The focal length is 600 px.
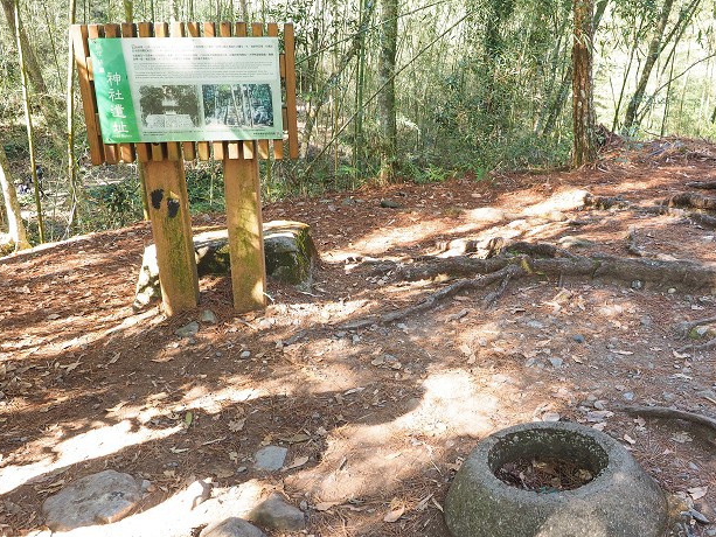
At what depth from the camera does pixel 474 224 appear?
278 inches

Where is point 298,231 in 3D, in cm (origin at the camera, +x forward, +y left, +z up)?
(558, 55, 34)

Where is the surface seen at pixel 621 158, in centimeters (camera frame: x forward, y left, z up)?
(910, -407, 170)

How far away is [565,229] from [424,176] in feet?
10.7

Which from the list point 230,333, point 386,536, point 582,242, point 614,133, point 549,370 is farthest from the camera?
point 614,133

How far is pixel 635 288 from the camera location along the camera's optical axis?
4.93 meters

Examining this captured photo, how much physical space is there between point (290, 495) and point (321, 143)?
8914 mm

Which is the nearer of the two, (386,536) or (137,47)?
(386,536)

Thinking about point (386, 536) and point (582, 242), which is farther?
point (582, 242)

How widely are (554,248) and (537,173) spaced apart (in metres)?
3.74

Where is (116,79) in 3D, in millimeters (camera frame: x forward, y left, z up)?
(4221, 1656, 1295)

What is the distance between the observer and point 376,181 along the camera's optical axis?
362 inches

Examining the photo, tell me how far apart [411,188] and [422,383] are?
5.24 m

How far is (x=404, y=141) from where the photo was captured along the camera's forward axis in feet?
35.6

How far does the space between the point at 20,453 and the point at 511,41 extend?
26.8 feet

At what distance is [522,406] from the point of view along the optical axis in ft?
11.9

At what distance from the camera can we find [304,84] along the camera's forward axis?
9627mm

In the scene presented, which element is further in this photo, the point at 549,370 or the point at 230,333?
the point at 230,333

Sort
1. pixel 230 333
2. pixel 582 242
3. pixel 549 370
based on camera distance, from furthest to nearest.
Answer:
pixel 582 242 > pixel 230 333 > pixel 549 370

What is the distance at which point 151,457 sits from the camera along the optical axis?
3530 millimetres

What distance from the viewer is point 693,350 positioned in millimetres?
3989

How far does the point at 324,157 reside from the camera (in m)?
10.6

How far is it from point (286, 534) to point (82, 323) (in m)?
3.10
